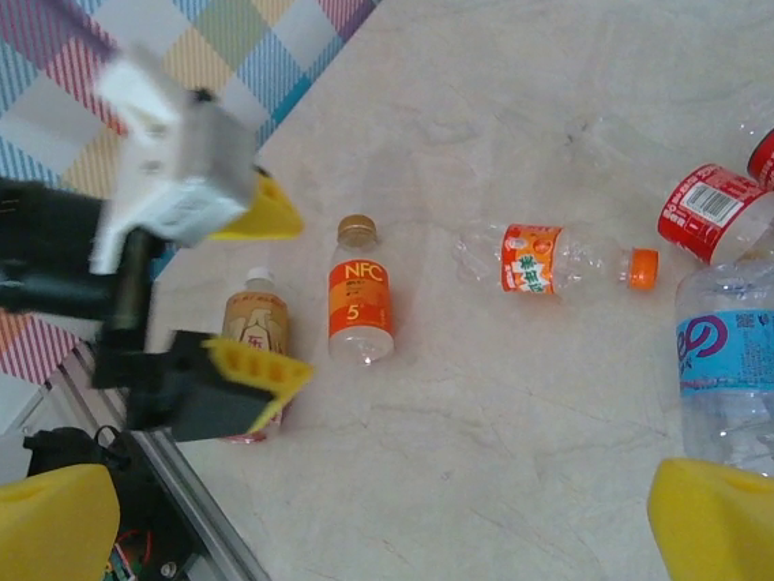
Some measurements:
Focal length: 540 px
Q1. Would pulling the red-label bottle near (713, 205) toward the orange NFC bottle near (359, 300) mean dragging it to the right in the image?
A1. no

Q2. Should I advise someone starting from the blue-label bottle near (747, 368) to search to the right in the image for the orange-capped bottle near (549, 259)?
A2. no

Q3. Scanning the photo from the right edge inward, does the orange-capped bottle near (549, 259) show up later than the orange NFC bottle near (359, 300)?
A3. no

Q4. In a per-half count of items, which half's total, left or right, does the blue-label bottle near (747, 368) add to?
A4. right

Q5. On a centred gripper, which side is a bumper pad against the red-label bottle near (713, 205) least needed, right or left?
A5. left

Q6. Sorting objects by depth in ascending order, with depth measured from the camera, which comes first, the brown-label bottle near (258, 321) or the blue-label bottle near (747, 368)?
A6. the blue-label bottle

